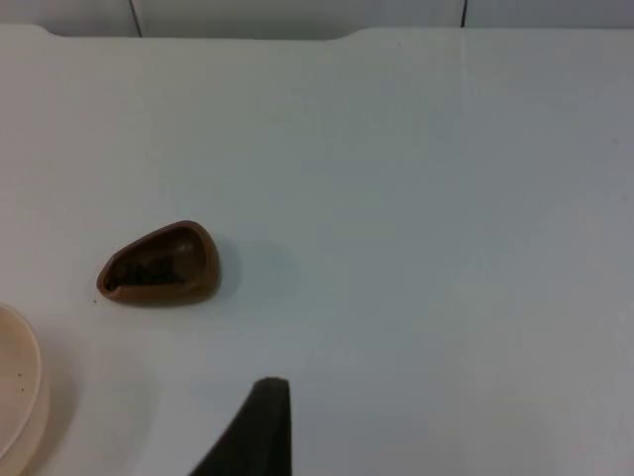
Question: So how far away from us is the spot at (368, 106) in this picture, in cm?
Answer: I'd estimate 63.3 cm.

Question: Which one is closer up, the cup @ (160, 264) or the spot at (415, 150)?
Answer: The cup @ (160, 264) is in front.

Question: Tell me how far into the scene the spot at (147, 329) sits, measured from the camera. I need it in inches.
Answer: The camera is 18.3 in from the spot at (147, 329).

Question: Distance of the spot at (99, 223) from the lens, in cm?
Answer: Roughly 54.0 cm from the viewpoint.

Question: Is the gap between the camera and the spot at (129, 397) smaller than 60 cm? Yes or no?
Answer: Yes

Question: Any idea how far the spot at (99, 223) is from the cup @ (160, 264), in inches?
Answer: Close to 3.4 in.

